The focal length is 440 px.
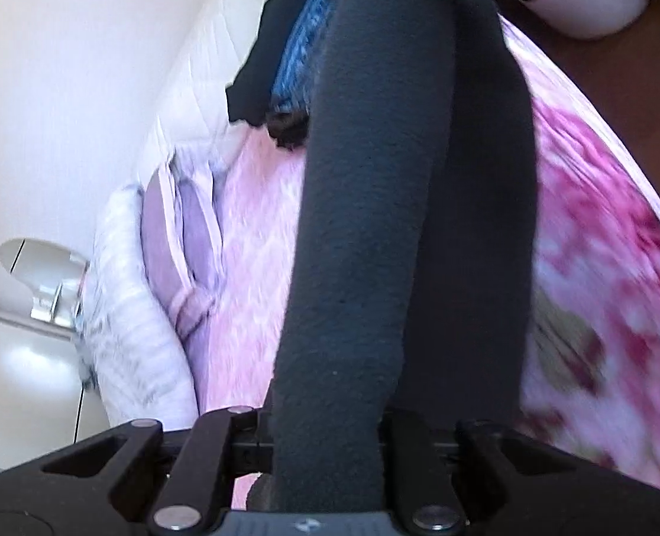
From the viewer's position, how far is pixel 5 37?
91.3 cm

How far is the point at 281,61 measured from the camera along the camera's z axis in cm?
64.3

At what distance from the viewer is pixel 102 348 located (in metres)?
1.160

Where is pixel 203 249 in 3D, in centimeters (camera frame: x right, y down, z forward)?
(-30.9, -4.8, 105.2)

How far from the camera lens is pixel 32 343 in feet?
6.068

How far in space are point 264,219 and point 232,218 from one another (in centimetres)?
24.9

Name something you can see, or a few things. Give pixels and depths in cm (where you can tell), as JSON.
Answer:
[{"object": "pink floral blanket", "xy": [611, 334]}, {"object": "pale rumpled duvet", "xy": [132, 334], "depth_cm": 95.5}]

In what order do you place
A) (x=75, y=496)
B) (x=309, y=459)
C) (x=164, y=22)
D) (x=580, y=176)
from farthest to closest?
(x=164, y=22) → (x=580, y=176) → (x=309, y=459) → (x=75, y=496)

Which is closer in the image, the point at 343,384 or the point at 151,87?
the point at 343,384

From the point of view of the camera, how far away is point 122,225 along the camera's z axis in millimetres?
1088

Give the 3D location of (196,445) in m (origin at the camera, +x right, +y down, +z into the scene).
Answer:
(-0.027, 0.036, 0.082)

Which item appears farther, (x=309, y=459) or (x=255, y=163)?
(x=255, y=163)

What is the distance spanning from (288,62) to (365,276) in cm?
63.9

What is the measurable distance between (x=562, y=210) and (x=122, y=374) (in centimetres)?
110.8

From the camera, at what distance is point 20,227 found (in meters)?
1.461

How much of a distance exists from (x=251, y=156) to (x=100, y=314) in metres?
0.599

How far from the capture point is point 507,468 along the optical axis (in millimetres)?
71

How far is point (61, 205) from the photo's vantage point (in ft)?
4.680
